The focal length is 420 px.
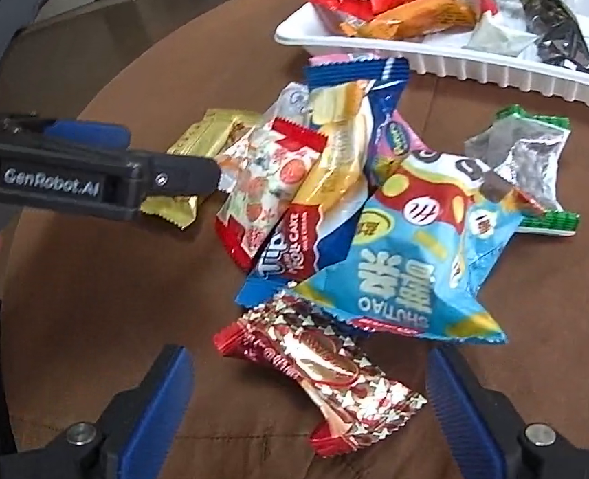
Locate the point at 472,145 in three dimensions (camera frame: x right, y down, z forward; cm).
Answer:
(9.4, -5.0, 20.5)

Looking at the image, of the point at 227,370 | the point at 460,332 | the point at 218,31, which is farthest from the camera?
the point at 218,31

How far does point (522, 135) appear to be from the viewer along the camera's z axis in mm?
178

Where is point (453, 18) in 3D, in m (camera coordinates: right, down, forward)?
(0.128, -0.180, 0.290)

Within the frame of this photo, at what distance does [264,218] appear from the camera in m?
0.198

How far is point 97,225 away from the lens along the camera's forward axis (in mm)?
250

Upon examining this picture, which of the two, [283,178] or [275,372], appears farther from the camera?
[283,178]

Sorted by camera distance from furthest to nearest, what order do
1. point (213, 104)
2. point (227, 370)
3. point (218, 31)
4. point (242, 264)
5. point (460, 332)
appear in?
point (218, 31)
point (213, 104)
point (242, 264)
point (227, 370)
point (460, 332)

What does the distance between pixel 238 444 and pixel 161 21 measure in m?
2.349

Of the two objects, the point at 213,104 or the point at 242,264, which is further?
the point at 213,104

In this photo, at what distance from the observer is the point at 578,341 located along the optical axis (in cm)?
13.7

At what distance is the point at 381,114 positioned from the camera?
18.8cm

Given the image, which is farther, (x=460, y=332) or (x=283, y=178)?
(x=283, y=178)

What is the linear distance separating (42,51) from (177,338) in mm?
3305

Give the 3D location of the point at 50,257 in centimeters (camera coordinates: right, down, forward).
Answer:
(-15.9, 1.1, 24.2)

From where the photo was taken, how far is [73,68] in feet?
6.585

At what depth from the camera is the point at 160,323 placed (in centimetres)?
19.3

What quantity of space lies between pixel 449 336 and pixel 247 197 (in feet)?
0.404

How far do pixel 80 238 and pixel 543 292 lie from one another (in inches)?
10.22

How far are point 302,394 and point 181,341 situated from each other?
0.206 ft

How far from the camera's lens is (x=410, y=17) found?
284 millimetres

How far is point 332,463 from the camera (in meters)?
0.135

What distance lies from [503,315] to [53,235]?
10.66 inches
